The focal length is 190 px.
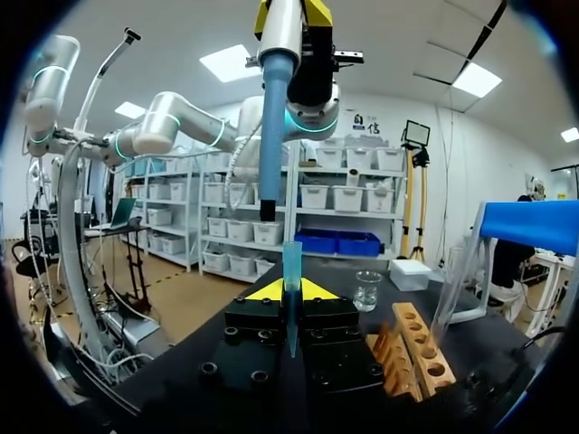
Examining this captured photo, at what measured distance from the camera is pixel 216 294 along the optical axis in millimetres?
1779

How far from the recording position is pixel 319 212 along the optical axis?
6.116 ft

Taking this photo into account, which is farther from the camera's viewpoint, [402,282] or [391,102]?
[391,102]

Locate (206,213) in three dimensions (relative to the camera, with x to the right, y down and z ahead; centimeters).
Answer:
(-128.3, 4.1, 262.9)

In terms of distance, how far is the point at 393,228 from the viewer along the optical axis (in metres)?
2.080

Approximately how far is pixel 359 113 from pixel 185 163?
248.3 centimetres

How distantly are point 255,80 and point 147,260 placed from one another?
3.162 metres

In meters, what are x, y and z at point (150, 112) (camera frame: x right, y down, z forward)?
(-0.408, -0.281, 0.376)

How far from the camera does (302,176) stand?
2.226 metres

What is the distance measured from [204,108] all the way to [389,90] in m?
3.075

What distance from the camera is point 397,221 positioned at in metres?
2.071

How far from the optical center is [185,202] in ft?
7.332

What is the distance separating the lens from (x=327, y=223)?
7.821 feet

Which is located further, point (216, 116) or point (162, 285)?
point (216, 116)

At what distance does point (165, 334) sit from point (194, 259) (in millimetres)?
1533

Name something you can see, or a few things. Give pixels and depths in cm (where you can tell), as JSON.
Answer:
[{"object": "small clear glass beaker", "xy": [368, 288]}, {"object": "test tube", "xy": [449, 295]}, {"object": "rack", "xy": [412, 352], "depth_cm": 14.0}]

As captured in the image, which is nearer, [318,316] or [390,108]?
[318,316]

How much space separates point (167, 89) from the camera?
2.050m
